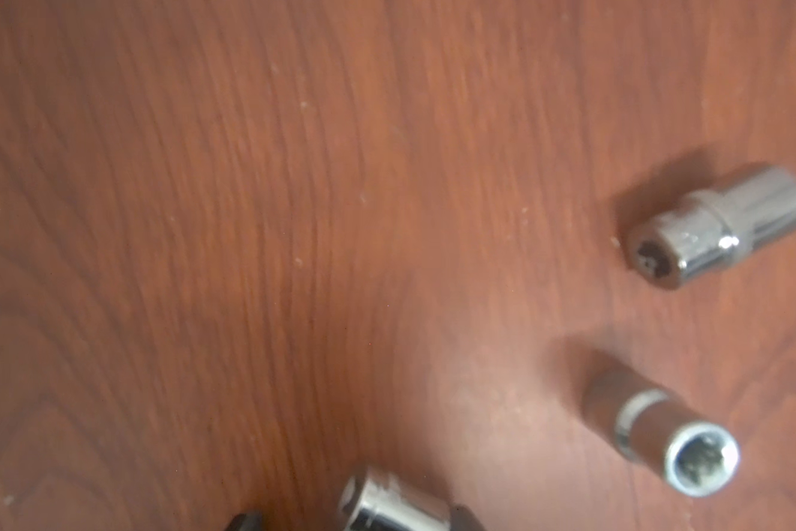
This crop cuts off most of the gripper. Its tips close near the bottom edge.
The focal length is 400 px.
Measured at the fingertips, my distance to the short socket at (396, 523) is 0.012 metres.
